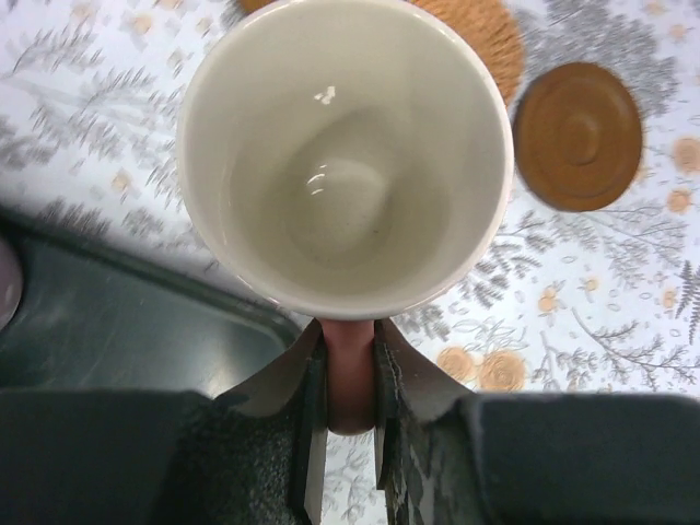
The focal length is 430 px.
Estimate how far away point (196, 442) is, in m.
0.032
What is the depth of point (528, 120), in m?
0.305
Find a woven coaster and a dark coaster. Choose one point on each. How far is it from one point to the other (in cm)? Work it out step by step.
Woven coaster: pixel (482, 22), depth ≈ 30.0 cm
Dark coaster: pixel (576, 131), depth ≈ 31.8 cm
Difference in the image plane ≈ 10.4 cm
Depth difference = 31.8 − 30.0 = 1.8 cm
Total distance = √(difference in the image plane² + depth difference²) = √(10.4² + 1.8²) = 10.6 cm
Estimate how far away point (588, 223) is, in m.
0.332
